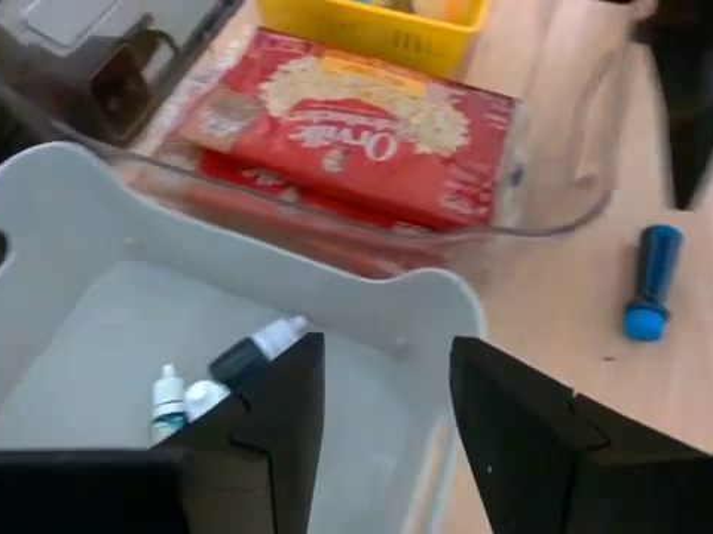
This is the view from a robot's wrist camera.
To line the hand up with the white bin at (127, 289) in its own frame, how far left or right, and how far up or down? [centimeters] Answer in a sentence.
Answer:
Aligning the claw with the white bin at (127, 289) in the gripper frame takes 12.1 cm to the left and 4.1 cm down.
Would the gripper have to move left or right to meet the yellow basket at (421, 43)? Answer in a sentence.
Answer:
To reach the yellow basket at (421, 43), the hand has to go right.
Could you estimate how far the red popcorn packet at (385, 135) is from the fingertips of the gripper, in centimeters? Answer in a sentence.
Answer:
From the end effector fingertips to the red popcorn packet at (385, 135) it is 15.9 cm.
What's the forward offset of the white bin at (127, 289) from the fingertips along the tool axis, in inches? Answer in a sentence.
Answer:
The fingertips would draw level with the white bin at (127, 289) after a forward move of 5.2 in.
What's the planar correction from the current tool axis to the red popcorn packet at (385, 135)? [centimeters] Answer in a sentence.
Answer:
The in-plane displacement from the gripper axis to the red popcorn packet at (385, 135) amounts to 1.2 cm to the right and 3.3 cm up.
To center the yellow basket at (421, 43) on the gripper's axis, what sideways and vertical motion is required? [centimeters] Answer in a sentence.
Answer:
The sideways and vertical offset from the gripper's axis to the yellow basket at (421, 43) is 3.8 cm to the right and 8.2 cm up.
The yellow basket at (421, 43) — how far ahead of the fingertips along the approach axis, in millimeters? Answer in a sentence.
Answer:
The axial distance from the jaws to the yellow basket at (421, 43) is 222 mm.
